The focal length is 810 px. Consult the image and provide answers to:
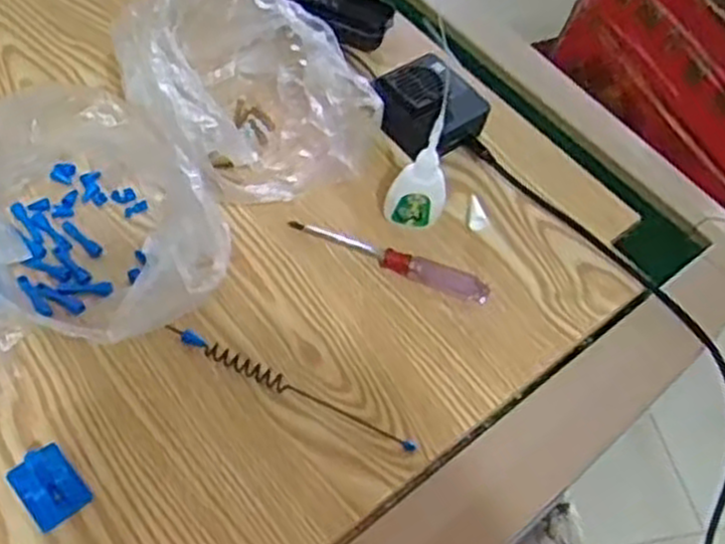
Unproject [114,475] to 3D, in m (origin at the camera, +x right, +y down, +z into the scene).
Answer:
(-0.153, 0.124, 0.487)

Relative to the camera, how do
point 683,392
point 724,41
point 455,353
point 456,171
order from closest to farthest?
1. point 455,353
2. point 456,171
3. point 724,41
4. point 683,392

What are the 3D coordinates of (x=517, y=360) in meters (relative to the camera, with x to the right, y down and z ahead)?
(0.107, 0.061, 0.581)

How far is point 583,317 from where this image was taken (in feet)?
2.003

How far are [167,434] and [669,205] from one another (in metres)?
0.447

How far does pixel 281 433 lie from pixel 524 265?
22.9cm

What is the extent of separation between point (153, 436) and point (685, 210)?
0.462m

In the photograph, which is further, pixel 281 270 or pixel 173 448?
pixel 281 270

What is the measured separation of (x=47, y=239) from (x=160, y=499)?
0.208 meters

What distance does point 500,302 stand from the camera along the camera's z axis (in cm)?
60.0

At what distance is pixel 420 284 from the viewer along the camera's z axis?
59.3cm

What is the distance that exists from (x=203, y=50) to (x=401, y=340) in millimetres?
269

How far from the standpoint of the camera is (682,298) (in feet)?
2.295

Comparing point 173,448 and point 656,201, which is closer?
point 173,448

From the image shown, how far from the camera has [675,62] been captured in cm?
94.6

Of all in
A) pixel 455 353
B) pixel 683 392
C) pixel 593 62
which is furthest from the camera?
pixel 683 392

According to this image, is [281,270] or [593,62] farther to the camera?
[593,62]

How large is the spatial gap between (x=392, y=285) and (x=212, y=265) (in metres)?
0.144

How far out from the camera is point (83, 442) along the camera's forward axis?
1.622ft

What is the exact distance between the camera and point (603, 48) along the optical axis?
3.463 feet

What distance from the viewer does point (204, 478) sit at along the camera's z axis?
1.632 ft

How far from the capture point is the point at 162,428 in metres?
0.509

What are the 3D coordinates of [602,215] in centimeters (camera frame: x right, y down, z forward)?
(19.3, -4.6, 67.5)
